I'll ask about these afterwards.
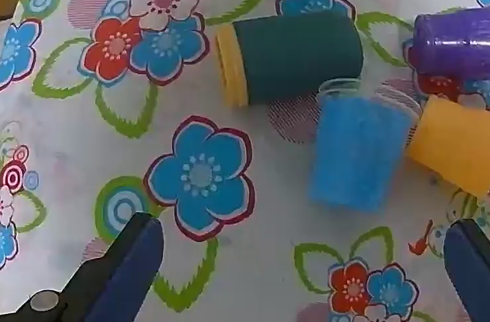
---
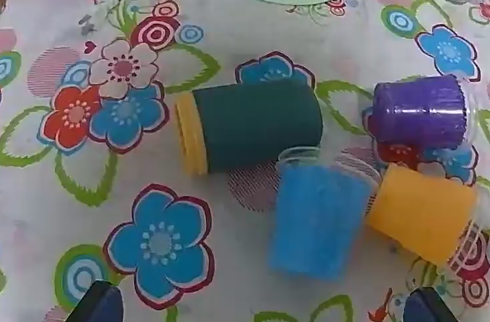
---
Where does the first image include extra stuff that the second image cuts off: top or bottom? bottom
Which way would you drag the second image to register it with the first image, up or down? up
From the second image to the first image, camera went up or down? down
